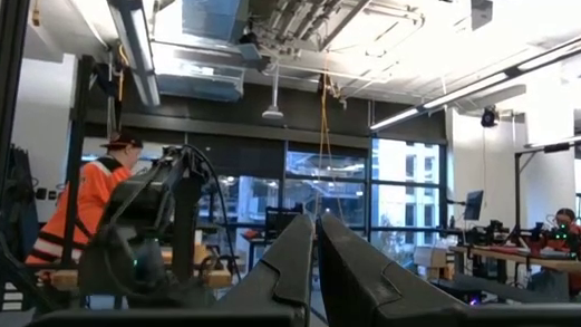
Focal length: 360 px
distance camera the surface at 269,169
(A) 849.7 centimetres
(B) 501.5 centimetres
(B) 501.5 centimetres

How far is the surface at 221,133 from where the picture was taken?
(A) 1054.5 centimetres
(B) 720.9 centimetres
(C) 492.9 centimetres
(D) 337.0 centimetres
(C) 492.9 centimetres

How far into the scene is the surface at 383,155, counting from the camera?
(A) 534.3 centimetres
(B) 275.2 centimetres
(A) 534.3 centimetres

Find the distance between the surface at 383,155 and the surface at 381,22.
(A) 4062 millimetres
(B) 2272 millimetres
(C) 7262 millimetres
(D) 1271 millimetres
(B) 2272 millimetres

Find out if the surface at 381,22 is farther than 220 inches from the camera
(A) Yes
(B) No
(B) No

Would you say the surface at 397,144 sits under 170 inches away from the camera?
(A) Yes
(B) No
(B) No

